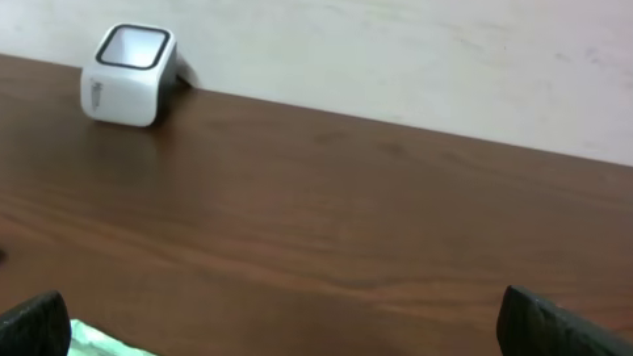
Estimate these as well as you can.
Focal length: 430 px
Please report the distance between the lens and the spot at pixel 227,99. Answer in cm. I'd estimate 58.6 cm.
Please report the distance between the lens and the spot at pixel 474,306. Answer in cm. I'd estimate 33.5 cm.
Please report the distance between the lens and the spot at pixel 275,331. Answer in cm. I'd estimate 28.0 cm.
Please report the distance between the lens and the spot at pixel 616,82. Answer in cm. I'd estimate 57.2 cm.
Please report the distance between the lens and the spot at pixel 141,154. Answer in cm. I'd estimate 43.1 cm.
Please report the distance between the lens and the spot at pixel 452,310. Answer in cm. I'd estimate 32.7 cm.
